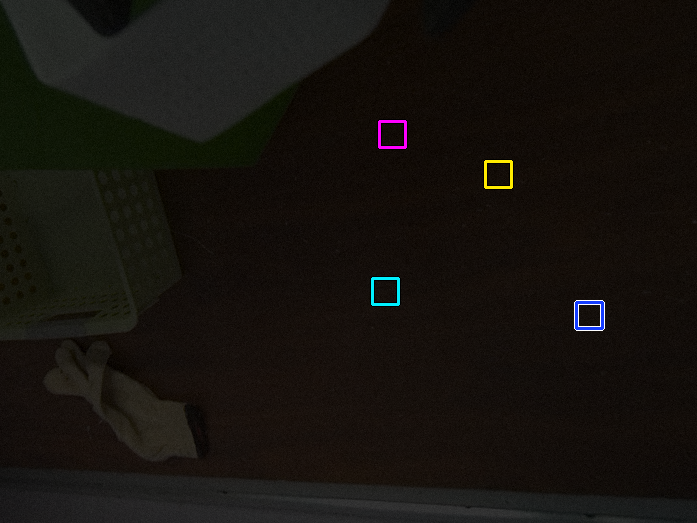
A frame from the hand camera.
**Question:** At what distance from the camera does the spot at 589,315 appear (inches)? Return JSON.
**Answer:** {"answer_in": 13.4}

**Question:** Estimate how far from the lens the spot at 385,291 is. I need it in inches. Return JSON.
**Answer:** {"answer_in": 14.6}

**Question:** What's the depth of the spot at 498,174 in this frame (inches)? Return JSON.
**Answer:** {"answer_in": 12.9}

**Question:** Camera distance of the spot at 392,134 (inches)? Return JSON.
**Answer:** {"answer_in": 13.2}

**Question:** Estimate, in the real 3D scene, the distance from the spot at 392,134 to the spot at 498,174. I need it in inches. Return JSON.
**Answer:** {"answer_in": 3.1}

